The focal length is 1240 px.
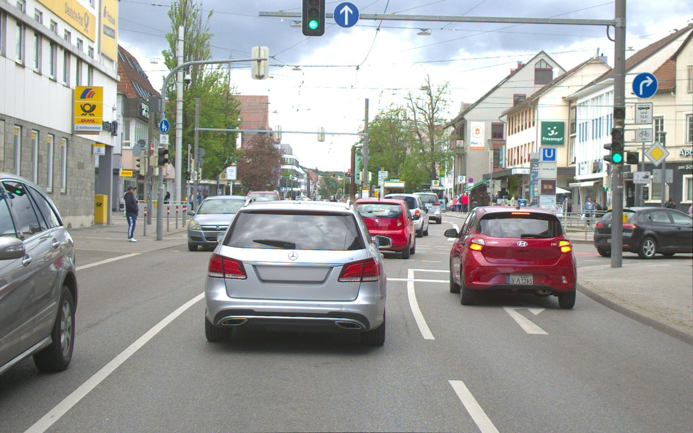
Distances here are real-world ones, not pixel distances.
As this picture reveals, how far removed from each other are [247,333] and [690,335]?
5709 mm

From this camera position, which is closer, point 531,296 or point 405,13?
point 531,296

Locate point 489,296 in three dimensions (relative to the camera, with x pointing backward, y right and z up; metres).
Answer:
(-17.64, 2.08, -1.19)

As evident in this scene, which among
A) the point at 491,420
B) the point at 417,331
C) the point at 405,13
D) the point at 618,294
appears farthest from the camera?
the point at 405,13

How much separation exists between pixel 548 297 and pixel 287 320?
23.9 ft

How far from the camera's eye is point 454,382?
10.5 metres

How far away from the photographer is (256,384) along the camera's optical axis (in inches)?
401

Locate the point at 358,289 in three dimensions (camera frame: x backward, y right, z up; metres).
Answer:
(-11.44, 0.13, -0.71)

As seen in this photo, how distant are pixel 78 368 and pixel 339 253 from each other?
102 inches

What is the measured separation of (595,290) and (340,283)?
35.1ft

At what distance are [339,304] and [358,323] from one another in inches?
10.9

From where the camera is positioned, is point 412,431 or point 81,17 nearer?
point 412,431

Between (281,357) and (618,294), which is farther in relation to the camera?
(618,294)

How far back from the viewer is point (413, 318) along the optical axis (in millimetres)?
15816

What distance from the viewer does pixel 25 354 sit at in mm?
8847

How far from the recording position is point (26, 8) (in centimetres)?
3548

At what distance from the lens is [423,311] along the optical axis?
17160 millimetres

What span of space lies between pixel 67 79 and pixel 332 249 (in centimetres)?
3201

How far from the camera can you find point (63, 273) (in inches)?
391

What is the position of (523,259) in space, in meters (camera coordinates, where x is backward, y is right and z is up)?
(-17.55, 2.54, -0.66)

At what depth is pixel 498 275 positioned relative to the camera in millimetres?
17531

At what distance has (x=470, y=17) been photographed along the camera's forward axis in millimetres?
27701

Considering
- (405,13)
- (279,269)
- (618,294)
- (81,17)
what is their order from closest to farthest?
(279,269)
(618,294)
(405,13)
(81,17)
